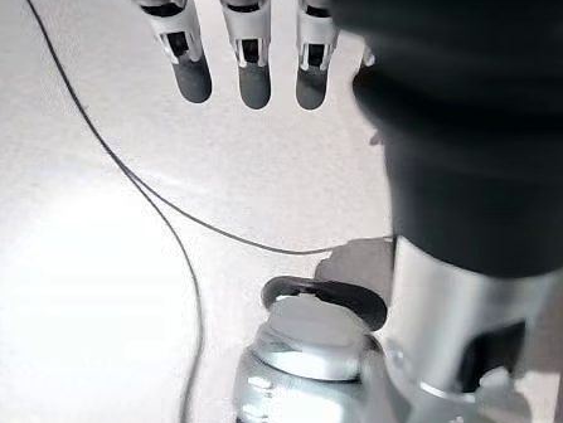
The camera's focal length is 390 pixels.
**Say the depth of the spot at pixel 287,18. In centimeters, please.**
~66.6 centimeters.

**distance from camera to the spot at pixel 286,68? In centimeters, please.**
~65.7 centimeters.

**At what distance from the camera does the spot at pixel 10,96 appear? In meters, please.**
~0.640 meters.

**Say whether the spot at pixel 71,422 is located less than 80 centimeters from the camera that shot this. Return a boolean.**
True

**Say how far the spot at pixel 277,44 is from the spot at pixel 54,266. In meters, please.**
~0.517 meters.

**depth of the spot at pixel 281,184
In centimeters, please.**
~63.7 centimeters.

